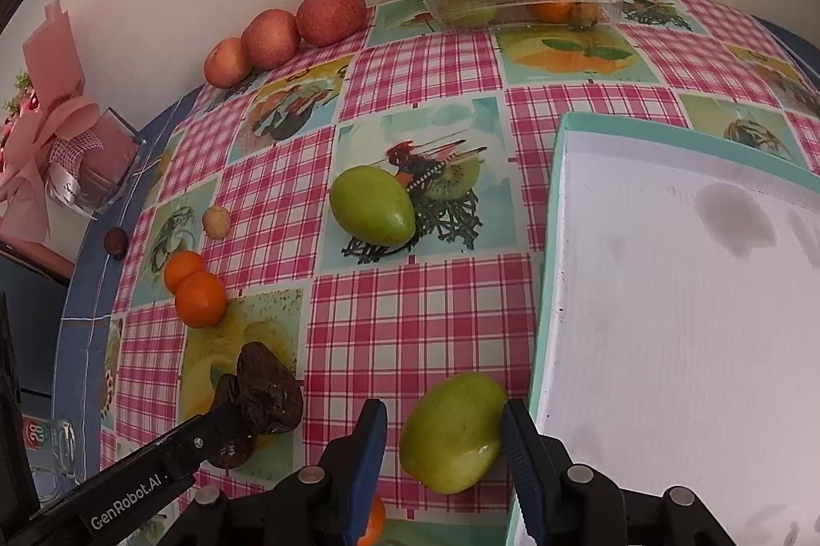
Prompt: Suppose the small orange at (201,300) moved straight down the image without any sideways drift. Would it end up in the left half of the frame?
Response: yes

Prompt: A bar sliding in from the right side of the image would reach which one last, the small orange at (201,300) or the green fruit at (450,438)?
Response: the small orange

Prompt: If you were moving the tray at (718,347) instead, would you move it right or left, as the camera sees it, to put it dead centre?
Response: left

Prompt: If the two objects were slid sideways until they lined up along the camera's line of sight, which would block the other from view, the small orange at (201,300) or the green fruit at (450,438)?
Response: the green fruit

